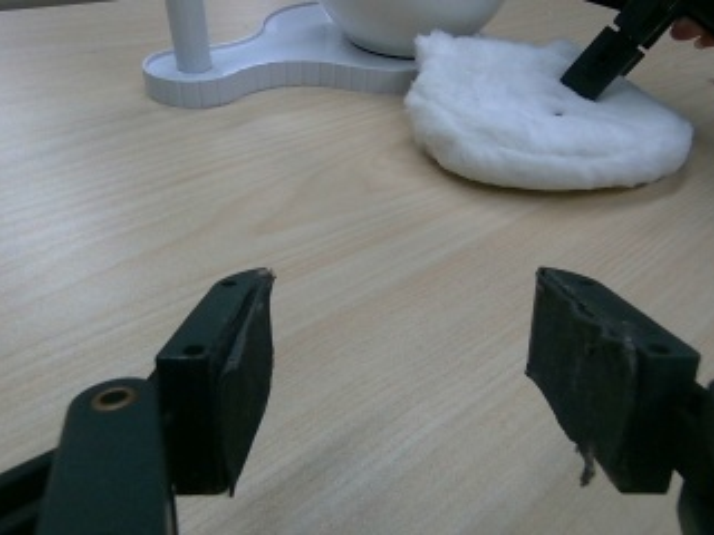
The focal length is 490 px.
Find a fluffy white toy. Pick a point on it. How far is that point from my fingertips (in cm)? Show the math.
Where the fingertips would meet: at (404, 299), depth ≈ 11.4 cm
Fluffy white toy: at (507, 128), depth ≈ 22.2 cm
Ahead = object depth - fingertip depth = 22.2 - 11.4 = 10.8 cm
Right of the fingertips ≈ 5.7 cm
Down from the fingertips ≈ -7.2 cm
Total distance = sqrt(ahead^2 + right^2 + down^2) = sqrt(10.8^2 + 5.7^2 + (-7.2)^2) = 14.2 cm
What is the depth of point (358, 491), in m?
0.12
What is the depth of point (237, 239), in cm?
18.8
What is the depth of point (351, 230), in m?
0.20
